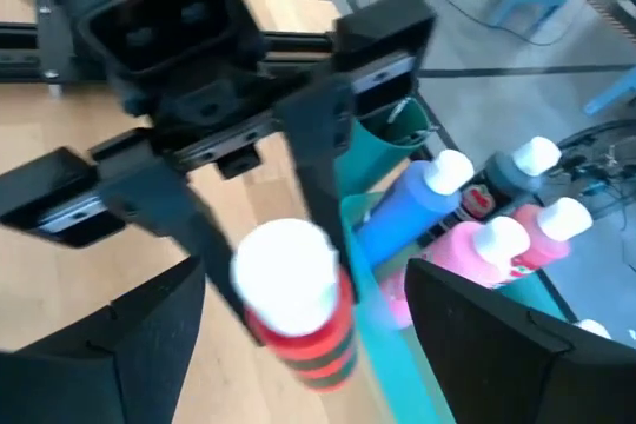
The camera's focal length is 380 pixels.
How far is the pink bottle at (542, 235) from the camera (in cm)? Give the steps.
True size ≈ 4.8 cm
Edges: (528, 204), (554, 259)
Apparent size = √((554 - 528)² + (259 - 204)²) = 61 px
Distance from the camera = focal length · true size / apparent size = 380 · 4.8 / 61 = 29.9 cm
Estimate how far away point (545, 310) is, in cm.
37.4
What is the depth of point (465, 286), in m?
0.09
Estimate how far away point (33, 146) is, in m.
0.38
